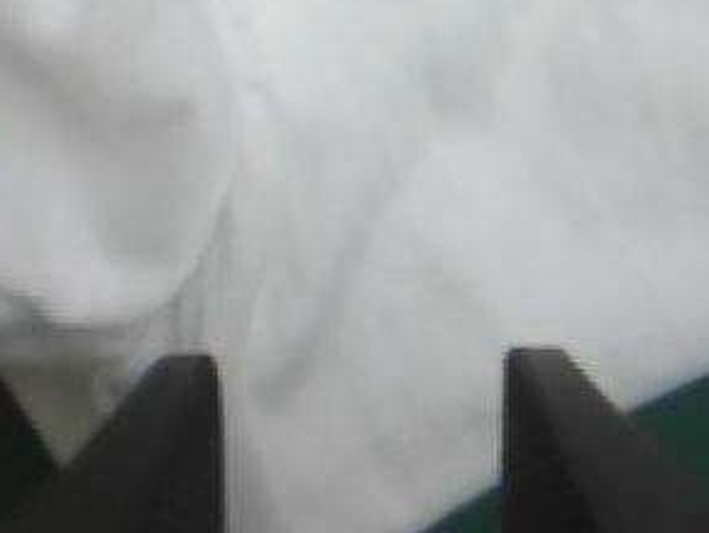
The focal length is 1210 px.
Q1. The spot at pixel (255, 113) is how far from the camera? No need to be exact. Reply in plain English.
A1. 17 cm.

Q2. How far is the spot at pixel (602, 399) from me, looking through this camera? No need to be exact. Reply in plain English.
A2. 11 cm.

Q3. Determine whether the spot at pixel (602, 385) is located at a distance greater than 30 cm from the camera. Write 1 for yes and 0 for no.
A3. 0

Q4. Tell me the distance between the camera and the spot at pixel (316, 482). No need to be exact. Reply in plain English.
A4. I'd say 18 cm.

